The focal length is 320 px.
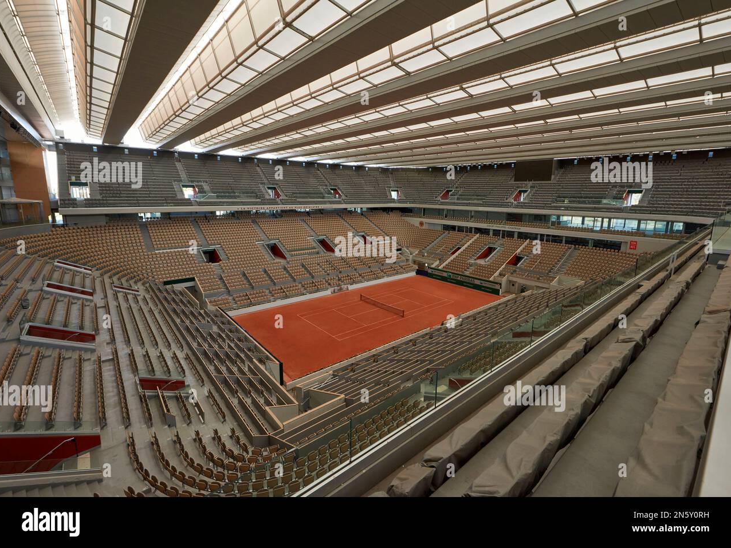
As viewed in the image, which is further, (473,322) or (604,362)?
(473,322)

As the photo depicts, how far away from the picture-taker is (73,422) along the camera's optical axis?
22.5 feet

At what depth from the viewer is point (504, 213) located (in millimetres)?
32346

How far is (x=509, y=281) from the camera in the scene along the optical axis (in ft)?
81.7

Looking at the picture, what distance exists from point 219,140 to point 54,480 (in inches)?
812

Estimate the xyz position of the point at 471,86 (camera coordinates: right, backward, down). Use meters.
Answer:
(3.47, -10.57, -6.15)

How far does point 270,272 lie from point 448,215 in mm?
22655

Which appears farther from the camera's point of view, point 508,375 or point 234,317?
point 234,317

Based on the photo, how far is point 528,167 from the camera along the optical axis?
32.5m

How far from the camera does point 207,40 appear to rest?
28.3 ft

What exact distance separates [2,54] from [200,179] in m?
21.9

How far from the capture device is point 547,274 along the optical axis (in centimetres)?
2427

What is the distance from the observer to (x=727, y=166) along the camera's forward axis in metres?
22.8

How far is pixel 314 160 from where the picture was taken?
35.1 meters

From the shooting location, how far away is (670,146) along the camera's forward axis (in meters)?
19.9

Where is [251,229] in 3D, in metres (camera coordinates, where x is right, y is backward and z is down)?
(-10.05, -28.40, -3.88)

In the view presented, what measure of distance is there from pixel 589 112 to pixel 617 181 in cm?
2005

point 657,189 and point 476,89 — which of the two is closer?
point 476,89

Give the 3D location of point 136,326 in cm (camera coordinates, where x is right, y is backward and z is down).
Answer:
(-896, -1265, 204)

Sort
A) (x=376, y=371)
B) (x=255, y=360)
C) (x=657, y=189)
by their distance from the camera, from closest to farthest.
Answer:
(x=376, y=371), (x=255, y=360), (x=657, y=189)

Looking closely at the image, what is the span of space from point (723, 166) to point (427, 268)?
871 inches

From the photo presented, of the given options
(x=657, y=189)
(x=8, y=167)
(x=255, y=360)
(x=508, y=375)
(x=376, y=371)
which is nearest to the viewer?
(x=508, y=375)

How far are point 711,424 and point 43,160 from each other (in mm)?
30088
